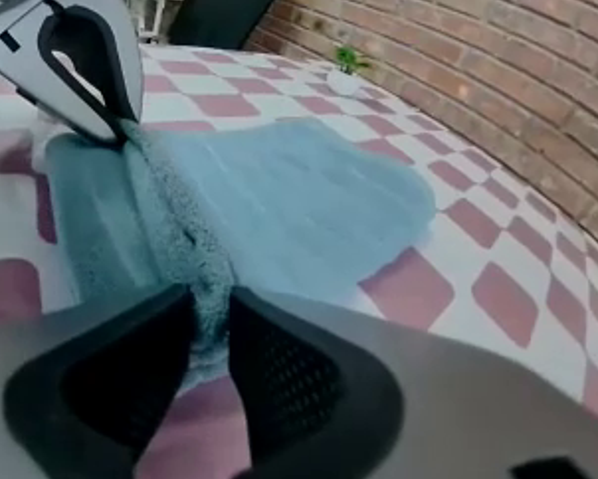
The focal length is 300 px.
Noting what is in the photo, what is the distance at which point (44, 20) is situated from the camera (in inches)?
3.68

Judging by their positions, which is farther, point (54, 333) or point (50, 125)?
point (50, 125)

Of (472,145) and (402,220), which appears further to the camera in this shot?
(472,145)

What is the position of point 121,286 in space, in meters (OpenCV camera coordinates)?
(-0.078, 0.025, 0.124)

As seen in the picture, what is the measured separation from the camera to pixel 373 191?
0.825ft

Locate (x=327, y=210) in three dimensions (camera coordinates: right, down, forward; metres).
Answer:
(0.021, -0.020, 0.219)

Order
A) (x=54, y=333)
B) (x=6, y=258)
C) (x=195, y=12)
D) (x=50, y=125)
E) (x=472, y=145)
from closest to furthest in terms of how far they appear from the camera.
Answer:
(x=54, y=333) < (x=6, y=258) < (x=50, y=125) < (x=472, y=145) < (x=195, y=12)

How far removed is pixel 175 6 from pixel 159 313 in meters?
1.778

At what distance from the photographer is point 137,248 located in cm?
13.2

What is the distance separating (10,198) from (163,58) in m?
0.374

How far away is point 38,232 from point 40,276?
0.030 metres

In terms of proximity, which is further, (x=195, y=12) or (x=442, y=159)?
(x=195, y=12)

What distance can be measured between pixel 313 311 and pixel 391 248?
0.135 meters

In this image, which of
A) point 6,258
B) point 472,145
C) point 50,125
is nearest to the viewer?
point 6,258

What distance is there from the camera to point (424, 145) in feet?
1.586

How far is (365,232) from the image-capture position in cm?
21.1

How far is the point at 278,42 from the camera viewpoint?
0.874 metres

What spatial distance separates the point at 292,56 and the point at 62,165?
92.0cm

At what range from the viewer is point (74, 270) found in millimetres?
121

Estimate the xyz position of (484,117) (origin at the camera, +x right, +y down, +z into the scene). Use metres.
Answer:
(0.406, -0.227, 0.581)

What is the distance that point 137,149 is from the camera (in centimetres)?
15.3

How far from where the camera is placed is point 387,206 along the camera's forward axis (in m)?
0.239

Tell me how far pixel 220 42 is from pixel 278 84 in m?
0.542
